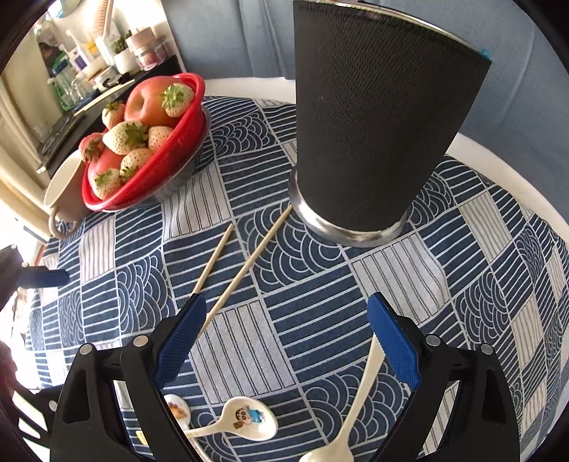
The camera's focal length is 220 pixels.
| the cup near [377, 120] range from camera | 8 centimetres |
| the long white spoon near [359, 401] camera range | 12 centimetres |
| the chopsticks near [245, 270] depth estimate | 17 centimetres |
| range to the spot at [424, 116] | 7 centimetres |
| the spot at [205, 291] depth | 17 centimetres |
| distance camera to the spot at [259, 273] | 17 centimetres |
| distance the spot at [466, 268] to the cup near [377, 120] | 18 centimetres |
